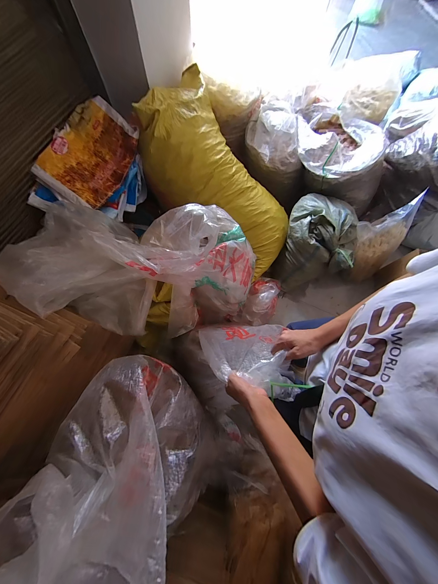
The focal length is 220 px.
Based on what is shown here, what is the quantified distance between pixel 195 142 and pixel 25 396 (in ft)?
3.49

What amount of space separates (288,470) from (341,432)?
0.519 ft

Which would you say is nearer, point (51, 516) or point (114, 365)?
point (51, 516)

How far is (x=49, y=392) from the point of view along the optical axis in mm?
663

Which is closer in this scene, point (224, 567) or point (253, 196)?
point (224, 567)

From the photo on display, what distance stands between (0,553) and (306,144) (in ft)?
5.45

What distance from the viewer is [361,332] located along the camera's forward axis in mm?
274

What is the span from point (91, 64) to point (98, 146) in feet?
1.03

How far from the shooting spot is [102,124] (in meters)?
0.94

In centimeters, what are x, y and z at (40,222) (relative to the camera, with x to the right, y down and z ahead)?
(-77.7, -30.4, 95.7)

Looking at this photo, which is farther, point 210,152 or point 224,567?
point 210,152

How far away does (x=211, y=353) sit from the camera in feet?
1.98

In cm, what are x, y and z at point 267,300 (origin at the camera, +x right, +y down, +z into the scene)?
(26.2, 4.4, 118.7)

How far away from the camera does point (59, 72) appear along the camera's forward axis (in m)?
0.89

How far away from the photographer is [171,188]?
101.7 centimetres

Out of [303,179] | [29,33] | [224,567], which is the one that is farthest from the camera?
[303,179]

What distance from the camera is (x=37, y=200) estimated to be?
36.06 inches

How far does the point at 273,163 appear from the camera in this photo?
115.0cm

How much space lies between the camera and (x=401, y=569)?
0.16 m

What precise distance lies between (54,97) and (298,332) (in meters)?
1.31

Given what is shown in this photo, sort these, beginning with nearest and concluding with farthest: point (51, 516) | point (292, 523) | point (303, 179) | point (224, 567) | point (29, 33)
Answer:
point (51, 516)
point (224, 567)
point (292, 523)
point (29, 33)
point (303, 179)

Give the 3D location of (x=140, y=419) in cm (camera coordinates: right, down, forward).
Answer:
(-20.2, 32.8, 56.5)

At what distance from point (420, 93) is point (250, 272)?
184.5 centimetres
